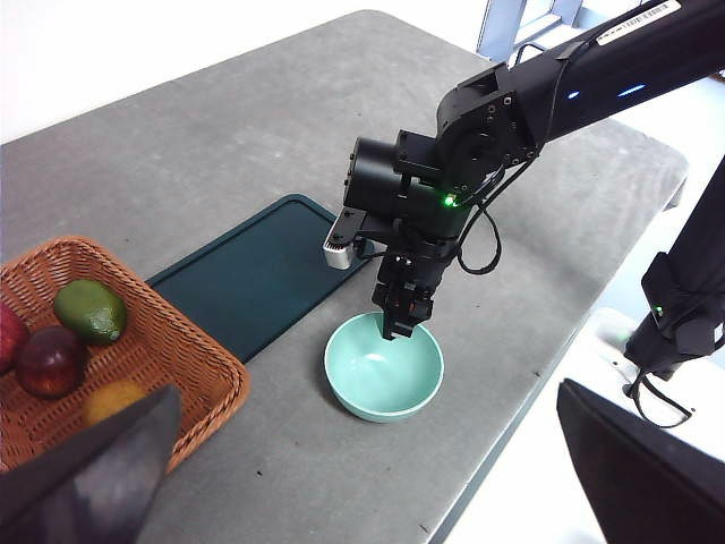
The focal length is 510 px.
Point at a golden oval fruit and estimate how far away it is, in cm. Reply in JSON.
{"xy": [91, 312], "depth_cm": 50.7}
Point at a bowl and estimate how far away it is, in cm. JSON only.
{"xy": [384, 367], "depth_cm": 56.3}
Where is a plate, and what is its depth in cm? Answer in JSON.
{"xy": [262, 273], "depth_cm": 64.2}
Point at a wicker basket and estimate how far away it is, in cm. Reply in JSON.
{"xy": [194, 353], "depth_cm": 50.3}
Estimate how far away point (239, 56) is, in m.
0.996
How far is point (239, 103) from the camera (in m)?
0.889
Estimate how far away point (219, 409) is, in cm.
45.6
